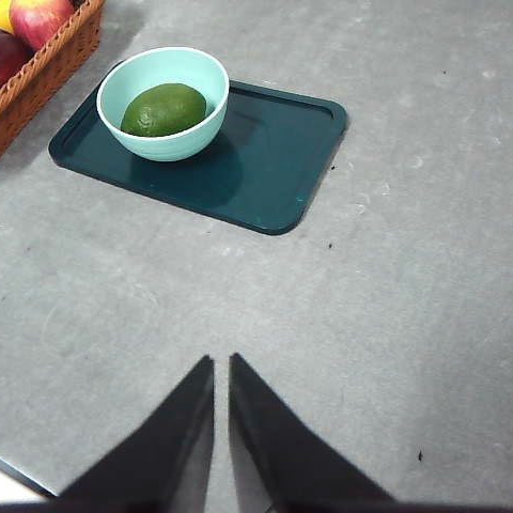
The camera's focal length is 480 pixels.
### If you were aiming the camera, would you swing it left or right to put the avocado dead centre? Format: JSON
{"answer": "left"}

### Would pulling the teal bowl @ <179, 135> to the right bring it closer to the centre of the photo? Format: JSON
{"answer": "yes"}

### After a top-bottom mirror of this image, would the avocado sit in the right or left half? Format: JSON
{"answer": "left"}

